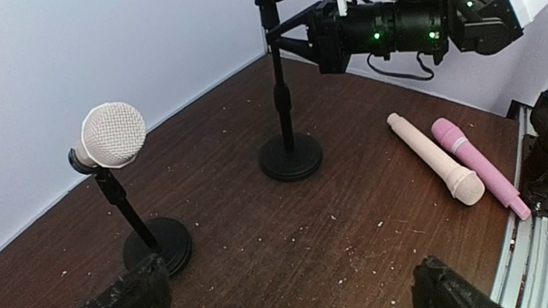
(1) Is the cream microphone at (465,186) inside 20 cm of the manipulator's finger tips? (Y/N)
Solution: N.
